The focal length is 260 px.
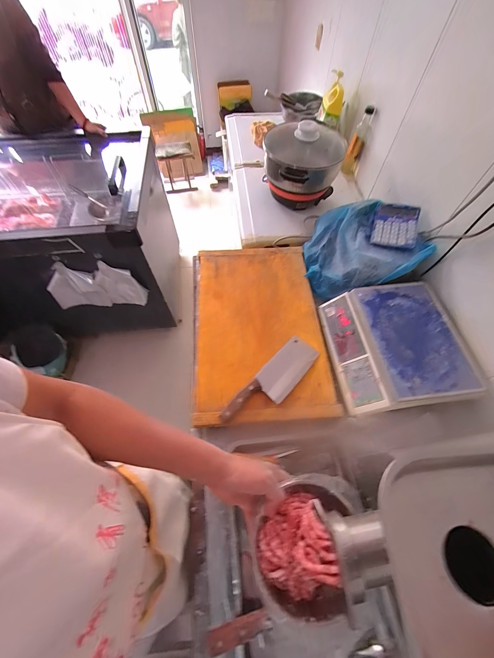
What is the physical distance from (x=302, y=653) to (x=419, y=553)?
1.393ft

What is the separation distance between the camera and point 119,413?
0.372 meters

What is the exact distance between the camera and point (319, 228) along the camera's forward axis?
2.788 ft

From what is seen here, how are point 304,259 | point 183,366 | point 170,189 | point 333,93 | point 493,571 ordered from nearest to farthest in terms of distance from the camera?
1. point 493,571
2. point 304,259
3. point 333,93
4. point 183,366
5. point 170,189

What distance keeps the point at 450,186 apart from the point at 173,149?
206.0 centimetres

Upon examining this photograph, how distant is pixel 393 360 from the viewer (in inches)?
24.55

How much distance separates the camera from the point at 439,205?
896mm

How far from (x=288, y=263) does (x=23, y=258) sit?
104.6cm

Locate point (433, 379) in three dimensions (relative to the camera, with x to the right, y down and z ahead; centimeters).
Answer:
(44.1, 11.9, 60.4)

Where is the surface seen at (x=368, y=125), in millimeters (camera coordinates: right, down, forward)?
(478, -802, 1007)

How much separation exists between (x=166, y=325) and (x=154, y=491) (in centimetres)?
116.2

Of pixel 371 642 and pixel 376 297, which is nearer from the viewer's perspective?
pixel 371 642

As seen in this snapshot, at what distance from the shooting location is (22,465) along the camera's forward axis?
20.7 cm

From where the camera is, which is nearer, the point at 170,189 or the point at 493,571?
the point at 493,571

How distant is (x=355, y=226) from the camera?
799 millimetres

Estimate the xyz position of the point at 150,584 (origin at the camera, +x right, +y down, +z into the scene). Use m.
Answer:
(-0.139, 0.366, 0.366)

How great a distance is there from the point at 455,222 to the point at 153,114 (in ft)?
7.698

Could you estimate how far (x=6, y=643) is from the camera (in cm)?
15.3

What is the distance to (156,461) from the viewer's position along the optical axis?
0.390 m

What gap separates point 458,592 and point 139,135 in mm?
1711

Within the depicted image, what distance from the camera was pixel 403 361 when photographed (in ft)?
2.046

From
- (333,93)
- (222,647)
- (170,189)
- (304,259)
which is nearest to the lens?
(222,647)

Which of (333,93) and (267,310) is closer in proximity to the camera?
(267,310)
